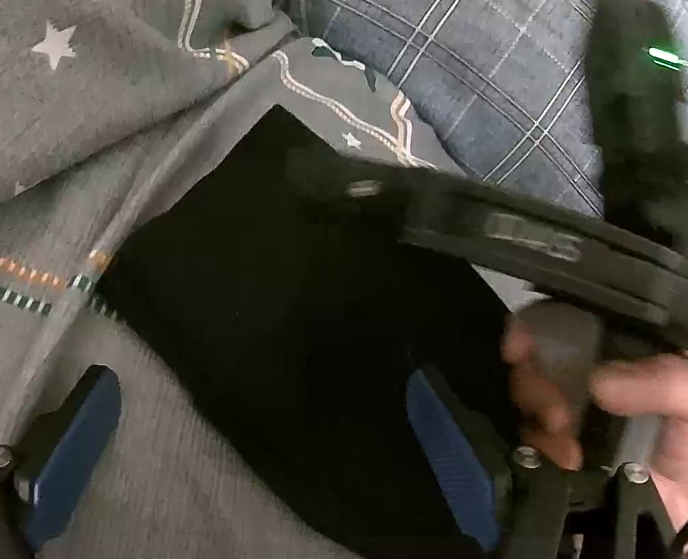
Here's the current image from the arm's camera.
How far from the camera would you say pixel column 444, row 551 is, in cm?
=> 13.1 centimeters
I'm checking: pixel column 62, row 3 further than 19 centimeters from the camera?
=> nope
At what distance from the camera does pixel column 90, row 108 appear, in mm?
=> 114 millimeters
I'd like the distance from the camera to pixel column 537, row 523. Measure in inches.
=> 2.4 inches
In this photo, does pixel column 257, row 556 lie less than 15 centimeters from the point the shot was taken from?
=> yep
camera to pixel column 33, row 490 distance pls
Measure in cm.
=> 5.5 centimeters
